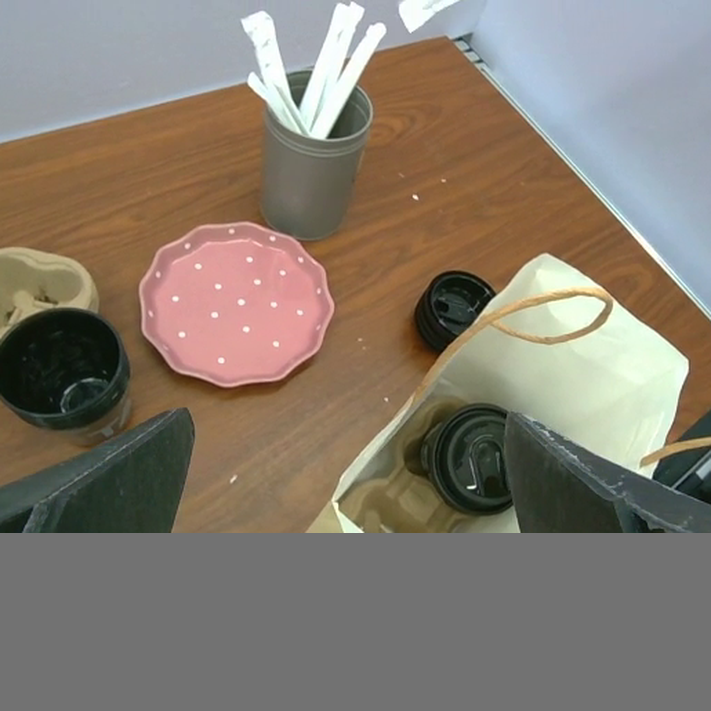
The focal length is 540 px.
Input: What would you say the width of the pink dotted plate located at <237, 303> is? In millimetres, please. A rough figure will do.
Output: 193
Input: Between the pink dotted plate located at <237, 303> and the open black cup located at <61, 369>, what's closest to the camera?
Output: open black cup
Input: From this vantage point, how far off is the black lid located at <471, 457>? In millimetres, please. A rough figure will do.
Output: 431
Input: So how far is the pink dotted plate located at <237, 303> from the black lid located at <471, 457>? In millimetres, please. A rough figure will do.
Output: 298
